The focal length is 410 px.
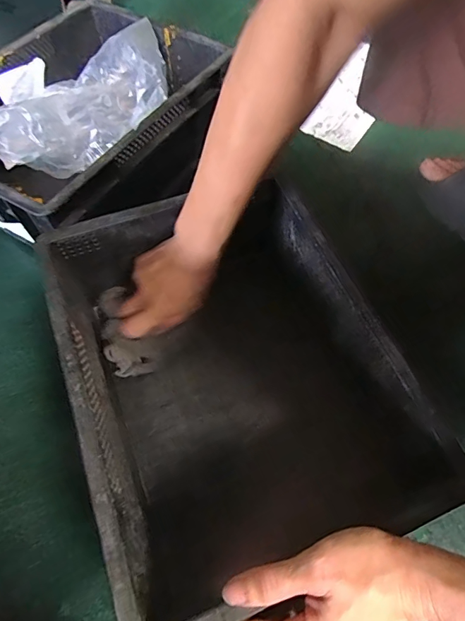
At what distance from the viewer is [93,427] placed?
0.958 feet

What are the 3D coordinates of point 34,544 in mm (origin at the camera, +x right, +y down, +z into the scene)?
(-170, 203, 358)

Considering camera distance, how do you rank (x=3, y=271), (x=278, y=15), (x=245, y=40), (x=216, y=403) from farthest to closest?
1. (x=3, y=271)
2. (x=216, y=403)
3. (x=245, y=40)
4. (x=278, y=15)

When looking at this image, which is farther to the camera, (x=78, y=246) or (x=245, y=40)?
(x=78, y=246)

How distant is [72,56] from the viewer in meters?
0.581

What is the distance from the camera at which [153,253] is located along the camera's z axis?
1.340 ft

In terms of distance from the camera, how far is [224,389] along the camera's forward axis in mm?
419

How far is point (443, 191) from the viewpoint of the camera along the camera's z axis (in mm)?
544

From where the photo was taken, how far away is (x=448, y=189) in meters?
0.537

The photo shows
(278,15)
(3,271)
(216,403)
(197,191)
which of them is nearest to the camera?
(278,15)

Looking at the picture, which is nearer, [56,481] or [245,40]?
[245,40]

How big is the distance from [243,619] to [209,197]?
0.302m

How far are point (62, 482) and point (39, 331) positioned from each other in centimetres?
16.2

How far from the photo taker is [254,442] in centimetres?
39.3

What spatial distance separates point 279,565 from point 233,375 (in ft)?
0.694

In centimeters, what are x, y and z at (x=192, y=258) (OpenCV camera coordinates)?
(-3.7, -4.8, 38.4)

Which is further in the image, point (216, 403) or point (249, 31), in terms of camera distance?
point (216, 403)

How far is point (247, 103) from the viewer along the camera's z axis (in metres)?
0.299

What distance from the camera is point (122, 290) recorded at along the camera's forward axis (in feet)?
1.467

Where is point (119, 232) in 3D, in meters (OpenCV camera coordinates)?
(-0.106, -0.074, 0.397)

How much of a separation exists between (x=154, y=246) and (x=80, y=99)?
20.3 centimetres

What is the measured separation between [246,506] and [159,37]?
1.912 feet

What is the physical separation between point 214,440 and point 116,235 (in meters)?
0.219
